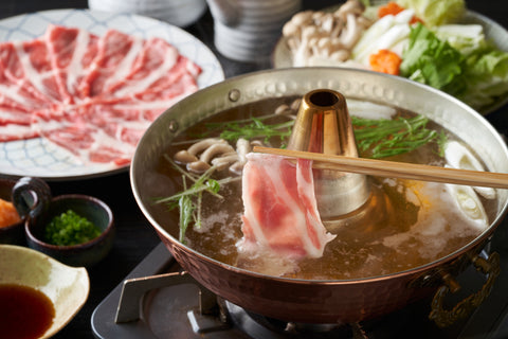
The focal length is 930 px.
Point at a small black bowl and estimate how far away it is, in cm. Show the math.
Location: (54, 207)
Edge pixels: (13, 191), (109, 250)
Apparent size = √((109 - 13)² + (250 - 191)²) = 113 px
Actual size ≈ 9.7 cm
Depth = focal length · actual size / apparent size = 930 · 9.7 / 113 = 79.8 cm
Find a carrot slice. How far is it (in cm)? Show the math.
Location: (385, 61)
Edge pixels: (368, 58), (399, 65)
Apparent size = √((399 - 368)² + (65 - 58)²) = 32 px
Actual size ≈ 3.3 cm
Depth = focal length · actual size / apparent size = 930 · 3.3 / 32 = 95.9 cm
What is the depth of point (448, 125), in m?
0.728
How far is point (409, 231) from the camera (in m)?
0.654
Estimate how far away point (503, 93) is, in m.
0.954
